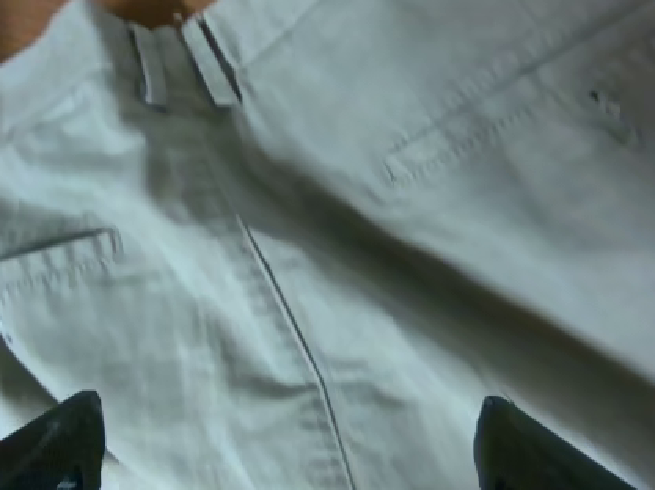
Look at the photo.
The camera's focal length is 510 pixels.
how far to the khaki cloth @ (421, 204) from gripper tips in each direction
Use a full sentence.
Measured from the fingertips in the gripper frame, the khaki cloth @ (421, 204) lies 4.9 centimetres right, 0.6 centimetres up and 11.2 centimetres forward.

